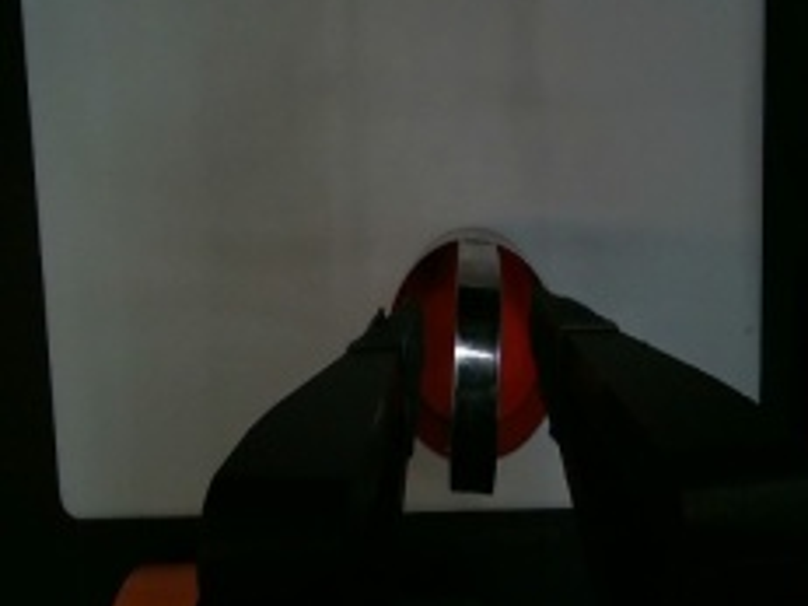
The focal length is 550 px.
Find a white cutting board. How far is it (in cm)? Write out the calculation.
Position in the image: (278, 54)
Endpoints: (36, 161), (760, 161)
Size in pixels = 760 - 36 = 724 px
Physical size ≈ 27.1 cm
Distance from the camera = focal length * physical size / size in pixels = 550 * 27.1 / 724 = 20.6 cm
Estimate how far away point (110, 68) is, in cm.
20.4
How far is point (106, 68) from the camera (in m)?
0.204
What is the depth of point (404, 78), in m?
0.199
